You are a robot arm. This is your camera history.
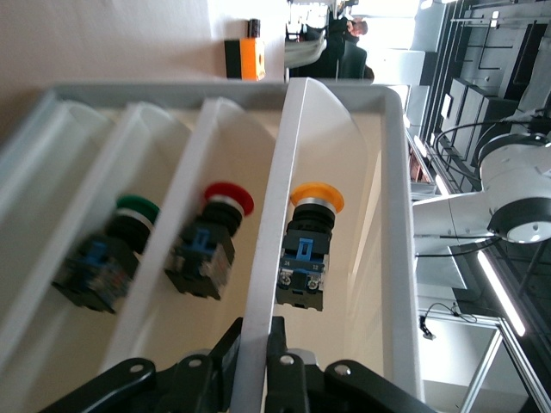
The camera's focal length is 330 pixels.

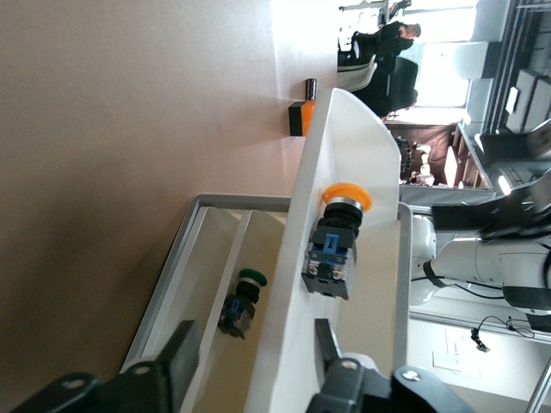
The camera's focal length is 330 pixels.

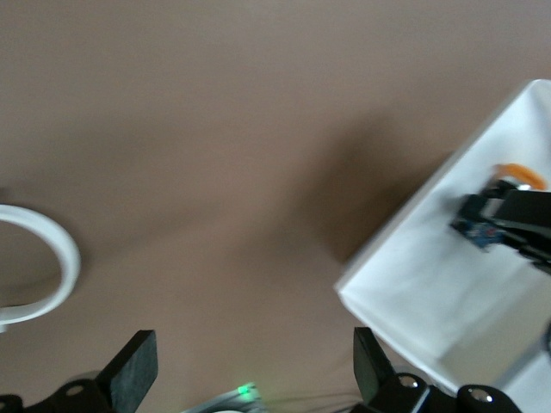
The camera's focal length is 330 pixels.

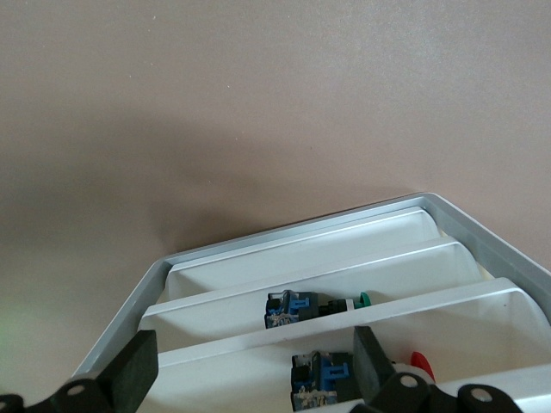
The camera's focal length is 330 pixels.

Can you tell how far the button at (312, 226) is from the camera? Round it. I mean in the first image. 7in
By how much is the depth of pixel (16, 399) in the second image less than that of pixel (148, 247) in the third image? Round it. 8in
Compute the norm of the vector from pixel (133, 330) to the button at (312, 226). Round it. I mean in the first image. 4in
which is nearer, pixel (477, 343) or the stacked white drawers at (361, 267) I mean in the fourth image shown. Pixel (477, 343)
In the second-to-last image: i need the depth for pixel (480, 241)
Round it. 15in
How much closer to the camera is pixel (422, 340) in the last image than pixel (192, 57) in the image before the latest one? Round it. 8in
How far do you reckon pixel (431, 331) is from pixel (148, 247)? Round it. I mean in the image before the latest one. 16in
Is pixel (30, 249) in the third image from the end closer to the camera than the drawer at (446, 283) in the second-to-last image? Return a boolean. True
